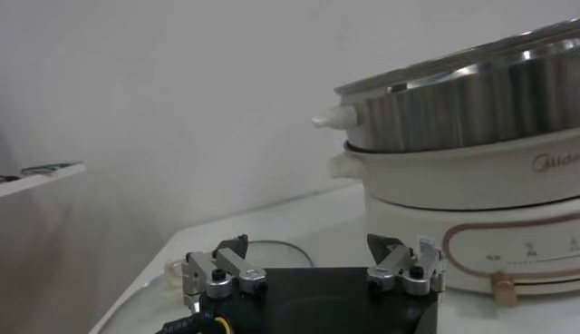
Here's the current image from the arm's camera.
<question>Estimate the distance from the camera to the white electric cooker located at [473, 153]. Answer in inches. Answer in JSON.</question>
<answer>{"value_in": 9.1}</answer>
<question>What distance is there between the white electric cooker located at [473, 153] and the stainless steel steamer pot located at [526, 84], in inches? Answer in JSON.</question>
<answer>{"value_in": 2.3}</answer>
